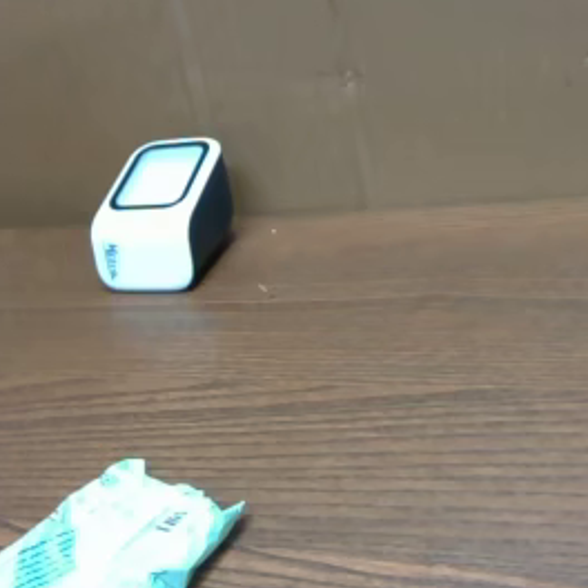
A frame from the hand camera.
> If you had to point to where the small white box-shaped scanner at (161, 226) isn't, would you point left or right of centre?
right
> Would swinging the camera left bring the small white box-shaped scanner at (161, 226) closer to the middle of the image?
yes
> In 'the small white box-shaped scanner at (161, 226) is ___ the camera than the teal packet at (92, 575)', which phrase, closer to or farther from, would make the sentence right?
farther from
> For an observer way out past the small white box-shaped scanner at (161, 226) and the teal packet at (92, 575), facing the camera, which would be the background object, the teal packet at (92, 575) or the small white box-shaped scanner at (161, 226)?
the teal packet
